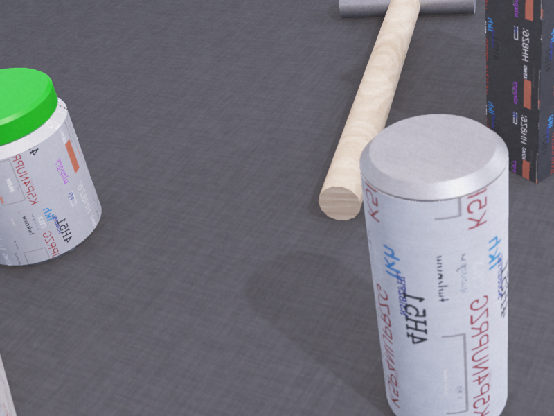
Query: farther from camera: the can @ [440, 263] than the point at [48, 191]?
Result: nope
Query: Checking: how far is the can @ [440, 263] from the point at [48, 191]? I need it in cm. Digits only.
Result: 26.3
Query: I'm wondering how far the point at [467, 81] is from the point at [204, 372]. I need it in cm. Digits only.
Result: 30.8
